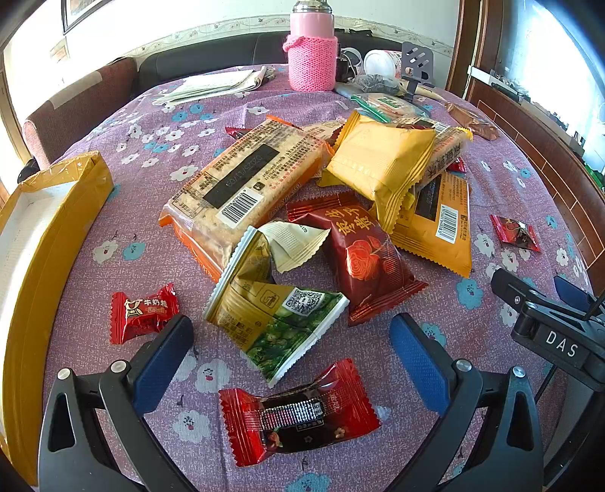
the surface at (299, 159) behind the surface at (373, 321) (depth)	0.03 m.
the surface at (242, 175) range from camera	0.14 m.
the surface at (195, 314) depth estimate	0.12 m.
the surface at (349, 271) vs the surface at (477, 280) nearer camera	The surface at (349, 271).
